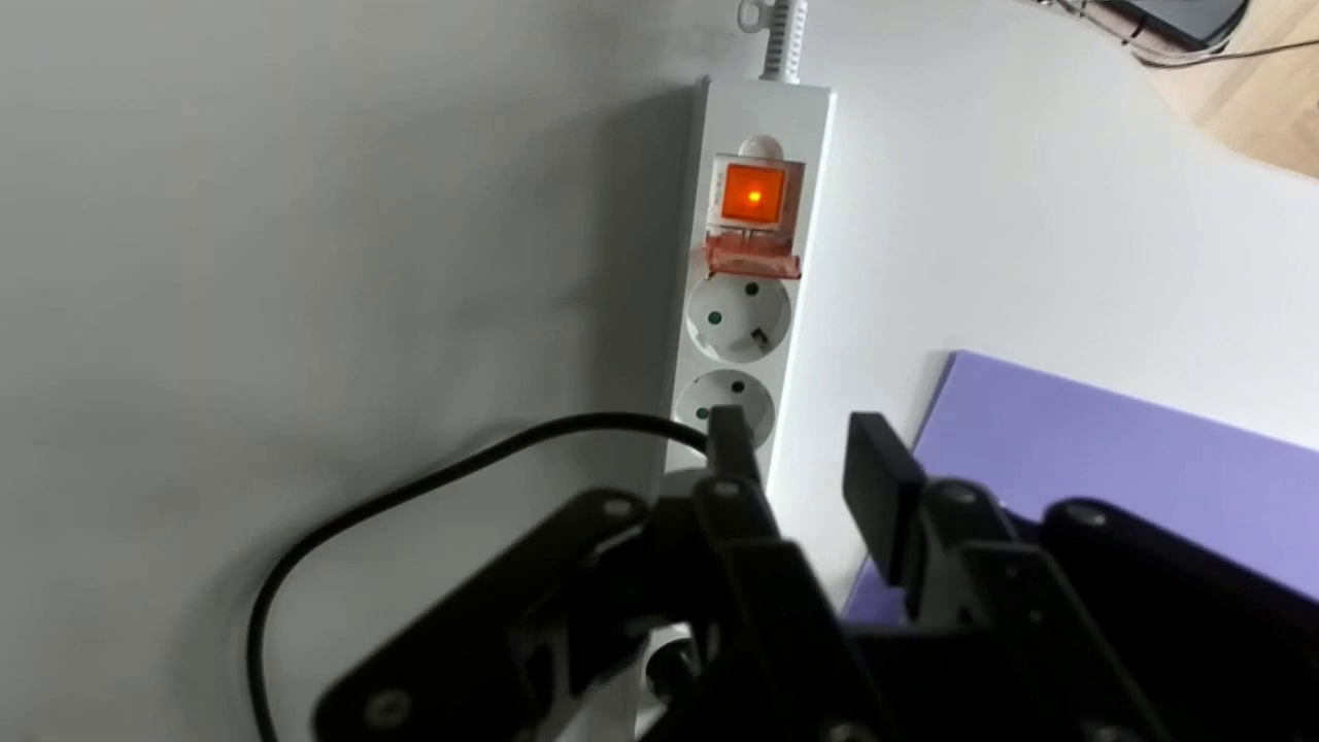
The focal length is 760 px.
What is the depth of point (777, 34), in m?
0.281
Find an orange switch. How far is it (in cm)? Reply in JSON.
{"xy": [753, 183], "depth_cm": 28.0}
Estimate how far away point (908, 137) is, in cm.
31.1
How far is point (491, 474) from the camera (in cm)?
35.1
